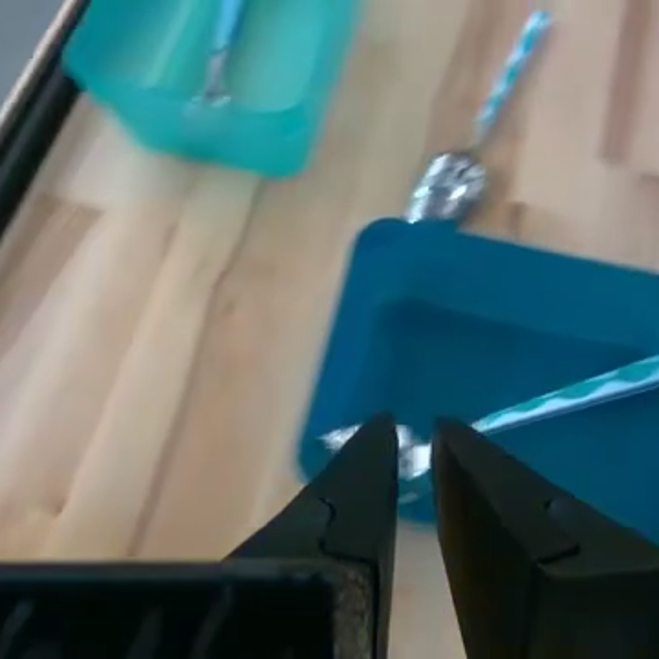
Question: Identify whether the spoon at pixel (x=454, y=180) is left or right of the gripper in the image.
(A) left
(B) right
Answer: B

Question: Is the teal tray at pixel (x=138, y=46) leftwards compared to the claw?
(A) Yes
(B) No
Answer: A

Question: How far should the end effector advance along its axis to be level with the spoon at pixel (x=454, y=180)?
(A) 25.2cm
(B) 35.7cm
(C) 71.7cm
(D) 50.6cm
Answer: A

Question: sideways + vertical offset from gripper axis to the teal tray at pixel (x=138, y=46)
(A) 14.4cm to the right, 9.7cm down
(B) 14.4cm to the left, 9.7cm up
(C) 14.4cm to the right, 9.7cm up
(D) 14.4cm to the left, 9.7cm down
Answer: B

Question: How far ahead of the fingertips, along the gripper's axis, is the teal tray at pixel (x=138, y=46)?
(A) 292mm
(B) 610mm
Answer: A

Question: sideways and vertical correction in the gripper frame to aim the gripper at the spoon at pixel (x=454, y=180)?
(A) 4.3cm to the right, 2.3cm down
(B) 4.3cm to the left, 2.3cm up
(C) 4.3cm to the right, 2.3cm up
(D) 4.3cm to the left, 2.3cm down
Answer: C

